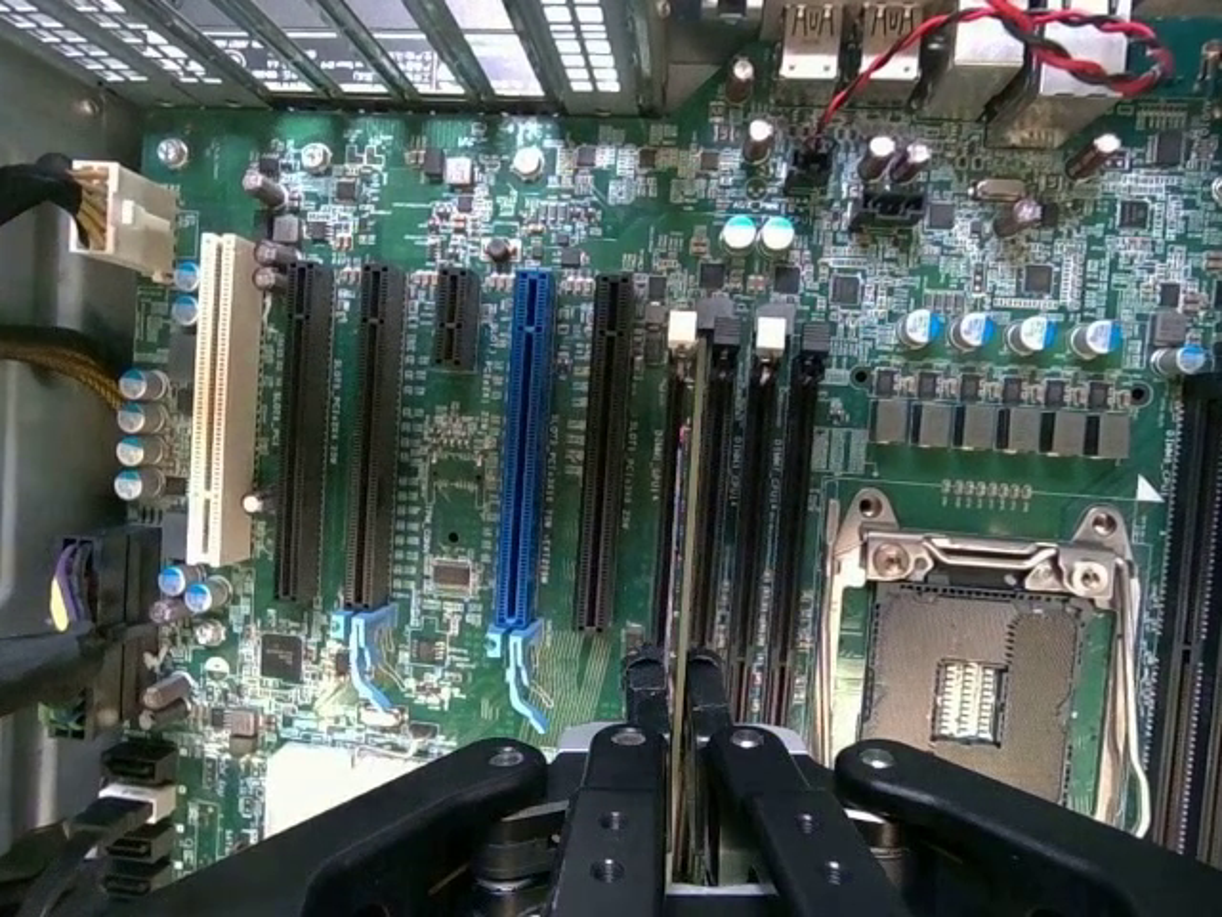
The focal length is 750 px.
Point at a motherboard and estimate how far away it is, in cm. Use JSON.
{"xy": [461, 497], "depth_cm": 20.1}
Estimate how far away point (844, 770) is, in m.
0.10
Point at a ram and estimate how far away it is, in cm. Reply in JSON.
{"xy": [680, 497], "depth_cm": 19.1}
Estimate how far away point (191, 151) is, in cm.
20.6
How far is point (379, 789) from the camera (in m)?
0.09
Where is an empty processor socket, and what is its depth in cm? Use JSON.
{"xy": [970, 669], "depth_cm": 18.7}
